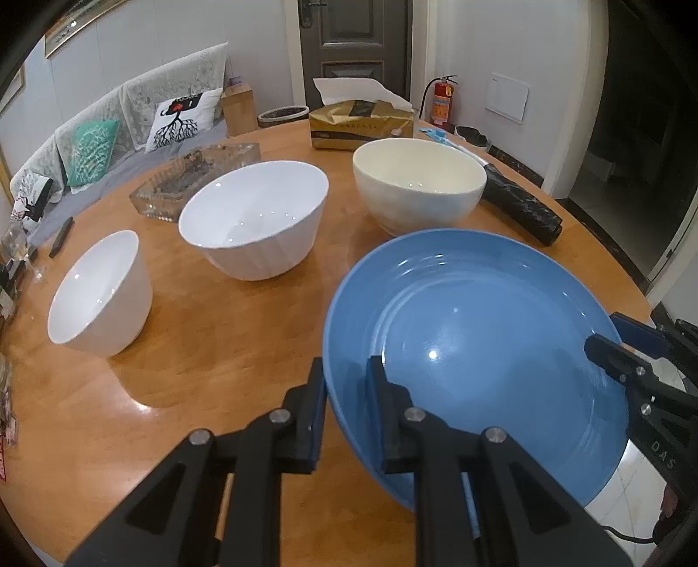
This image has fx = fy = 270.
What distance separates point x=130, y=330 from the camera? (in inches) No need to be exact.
6 in
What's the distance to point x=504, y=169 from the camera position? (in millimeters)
345 mm
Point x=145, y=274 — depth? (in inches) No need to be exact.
7 in
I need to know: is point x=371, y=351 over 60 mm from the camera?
yes
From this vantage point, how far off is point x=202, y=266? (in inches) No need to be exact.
9 in
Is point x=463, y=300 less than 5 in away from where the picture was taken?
no
